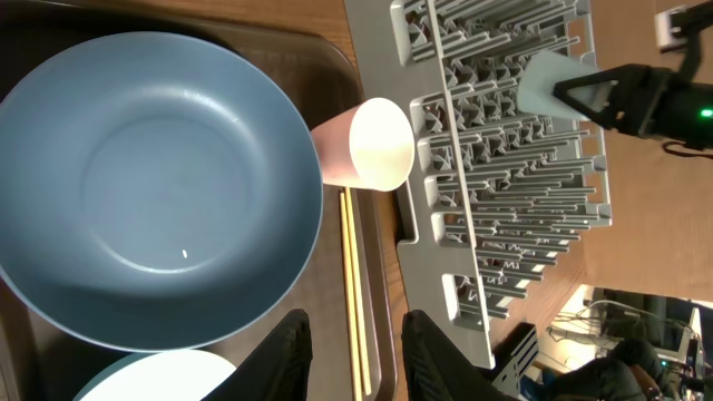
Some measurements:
Lining the jaws up with the tray near (x=50, y=362) requires a translation of 19.0 cm left and 11.5 cm down.
Moving straight along its axis, the tool tip reaches the level of the tray near (x=50, y=362) after 8.4 cm.
The Euclidean distance from the gripper fingertips to the small pink cup is 23.9 cm.
